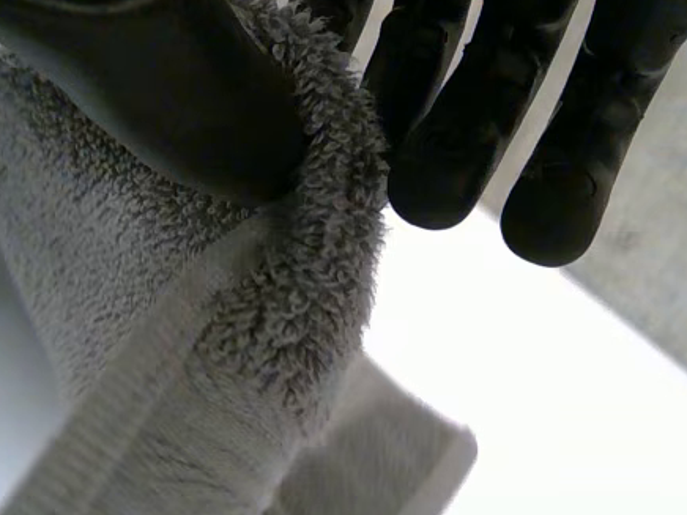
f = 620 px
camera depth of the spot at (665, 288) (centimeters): 65.8
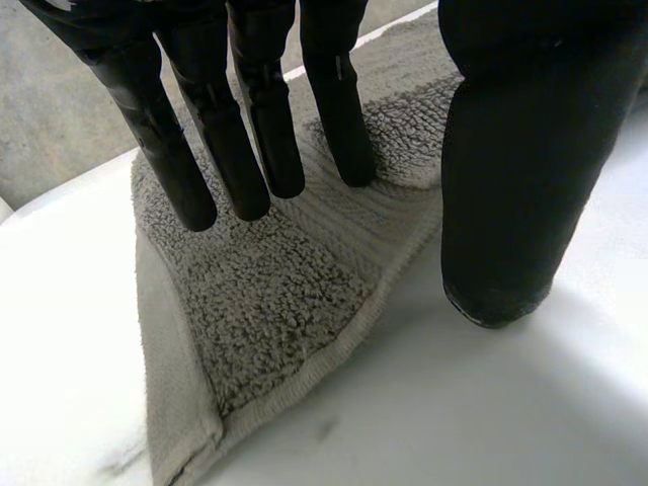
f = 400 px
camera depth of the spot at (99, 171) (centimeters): 55.8
